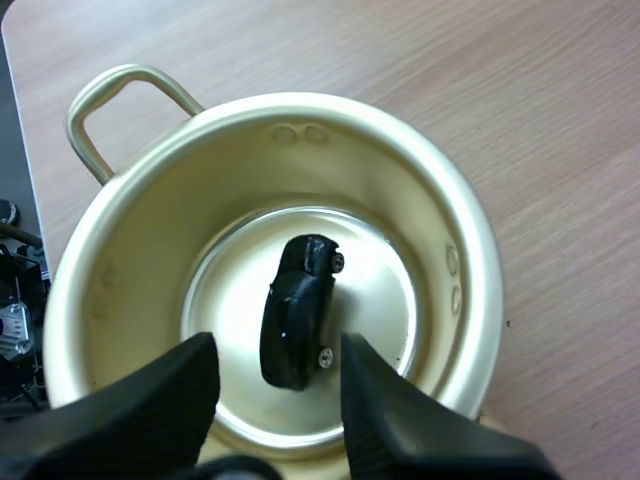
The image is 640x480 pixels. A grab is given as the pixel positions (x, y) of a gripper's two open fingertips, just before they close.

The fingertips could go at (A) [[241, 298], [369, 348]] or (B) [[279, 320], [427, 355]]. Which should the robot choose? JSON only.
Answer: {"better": "A", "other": "blocked"}

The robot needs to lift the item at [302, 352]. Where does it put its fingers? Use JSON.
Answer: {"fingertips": [[254, 310], [357, 330]]}

